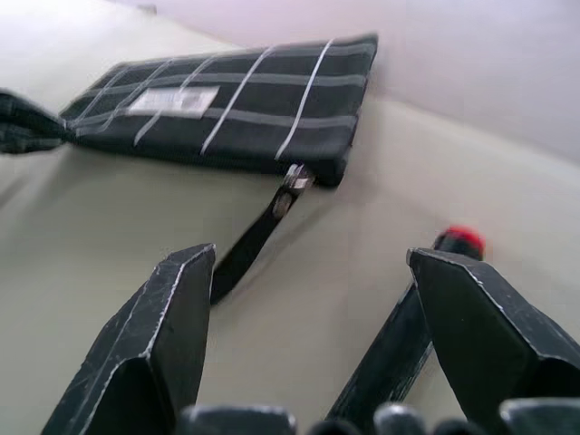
Operator: How much further away from here is the point at <337, 215> than the point at <548, 339>?
A) 25 mm
B) 66 mm
C) 41 mm
D) 107 mm
Robot: D)
Operator: Find the distance between the point at <293, 131> and the camera.
A) 31 mm
B) 56 mm
C) 185 mm
D) 102 mm
Robot: C)
Operator: Which one's nearer, the point at <235, 249> or the point at <484, 299>?
A) the point at <484, 299>
B) the point at <235, 249>
Robot: A)
Operator: what depth is the point at <229, 101> at
A) 153 mm
B) 216 mm
C) 109 mm
Robot: B)
